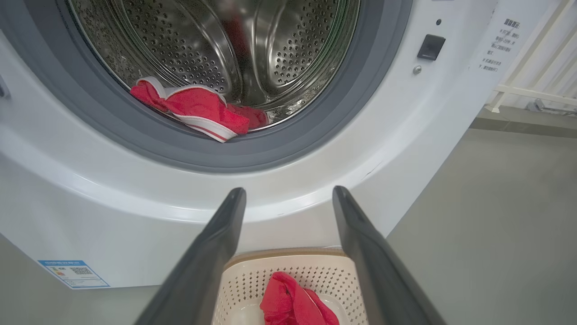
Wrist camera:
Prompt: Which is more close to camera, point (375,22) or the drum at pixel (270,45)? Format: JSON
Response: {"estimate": "point (375,22)"}

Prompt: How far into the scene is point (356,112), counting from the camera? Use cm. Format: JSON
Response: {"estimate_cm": 25.4}

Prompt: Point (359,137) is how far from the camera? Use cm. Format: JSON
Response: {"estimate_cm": 27.9}

